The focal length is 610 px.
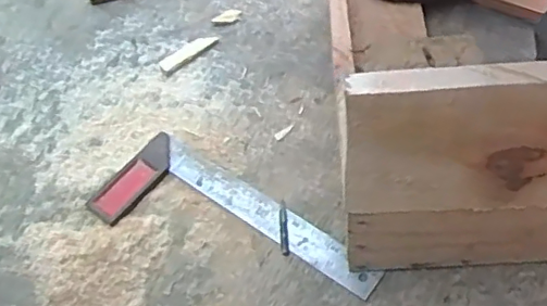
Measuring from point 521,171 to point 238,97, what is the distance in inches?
14.89

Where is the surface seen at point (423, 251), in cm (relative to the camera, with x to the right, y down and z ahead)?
(13.8, 9.0, 55.8)

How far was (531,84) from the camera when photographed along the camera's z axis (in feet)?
1.243

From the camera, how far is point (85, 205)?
67.7 cm

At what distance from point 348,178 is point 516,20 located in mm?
445

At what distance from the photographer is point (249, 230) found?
644 mm

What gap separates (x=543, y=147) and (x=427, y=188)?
91 mm

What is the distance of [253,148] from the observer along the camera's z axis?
699mm

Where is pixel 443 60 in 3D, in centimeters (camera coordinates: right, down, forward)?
(11.3, -6.2, 40.1)

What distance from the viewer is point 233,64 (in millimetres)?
773

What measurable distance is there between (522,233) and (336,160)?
218 mm

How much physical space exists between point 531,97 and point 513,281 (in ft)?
0.854

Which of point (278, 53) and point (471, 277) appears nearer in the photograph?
point (471, 277)

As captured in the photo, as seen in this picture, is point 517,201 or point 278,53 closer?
point 517,201

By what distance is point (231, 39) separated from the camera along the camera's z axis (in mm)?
797

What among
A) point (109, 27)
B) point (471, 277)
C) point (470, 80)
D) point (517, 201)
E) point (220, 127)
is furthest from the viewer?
point (109, 27)

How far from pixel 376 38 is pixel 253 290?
33.3cm

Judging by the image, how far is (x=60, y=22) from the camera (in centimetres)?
83.7

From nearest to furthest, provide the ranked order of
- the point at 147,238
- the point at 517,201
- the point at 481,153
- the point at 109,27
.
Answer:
the point at 481,153 < the point at 517,201 < the point at 147,238 < the point at 109,27

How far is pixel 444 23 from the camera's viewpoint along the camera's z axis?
758mm

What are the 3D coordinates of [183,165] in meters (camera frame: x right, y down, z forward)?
(-0.100, 0.014, 0.694)

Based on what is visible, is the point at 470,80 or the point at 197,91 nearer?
the point at 470,80

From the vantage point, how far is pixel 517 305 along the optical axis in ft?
1.862
